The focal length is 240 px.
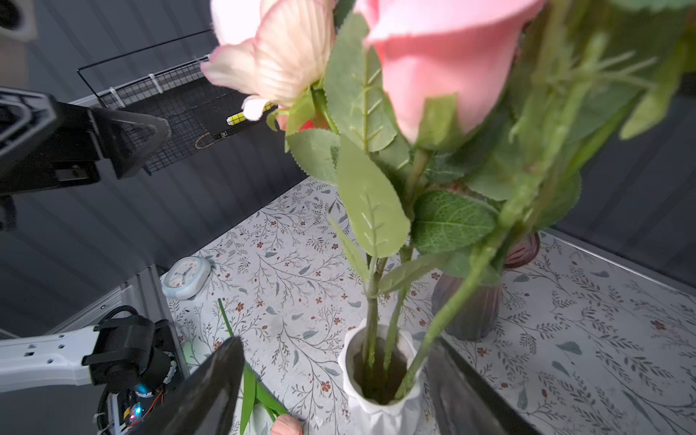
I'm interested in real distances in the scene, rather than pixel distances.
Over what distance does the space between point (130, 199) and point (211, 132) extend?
275 mm

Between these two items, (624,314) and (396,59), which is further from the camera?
(624,314)

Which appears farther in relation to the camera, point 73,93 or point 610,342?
point 73,93

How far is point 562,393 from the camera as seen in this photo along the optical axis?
350mm

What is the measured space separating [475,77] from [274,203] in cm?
73.7

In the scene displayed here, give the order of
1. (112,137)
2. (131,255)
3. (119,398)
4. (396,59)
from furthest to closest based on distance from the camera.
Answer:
(131,255)
(119,398)
(112,137)
(396,59)

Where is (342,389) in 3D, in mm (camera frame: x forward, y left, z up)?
(401, -11, -273)

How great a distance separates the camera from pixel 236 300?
549 millimetres

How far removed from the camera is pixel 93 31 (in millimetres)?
440

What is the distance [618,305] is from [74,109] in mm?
780

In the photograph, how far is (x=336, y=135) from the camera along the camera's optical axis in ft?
0.410

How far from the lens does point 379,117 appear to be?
0.109 metres

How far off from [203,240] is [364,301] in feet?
1.752

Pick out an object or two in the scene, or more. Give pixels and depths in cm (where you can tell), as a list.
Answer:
- white ribbed vase [380, 406]: 18.4 cm
- dark glass vase [470, 305]

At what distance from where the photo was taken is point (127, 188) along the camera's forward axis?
22.48 inches

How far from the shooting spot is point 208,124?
20.09 inches

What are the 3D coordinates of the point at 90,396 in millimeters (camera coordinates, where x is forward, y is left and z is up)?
(464, 467, -330)

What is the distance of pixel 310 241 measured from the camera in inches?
24.80
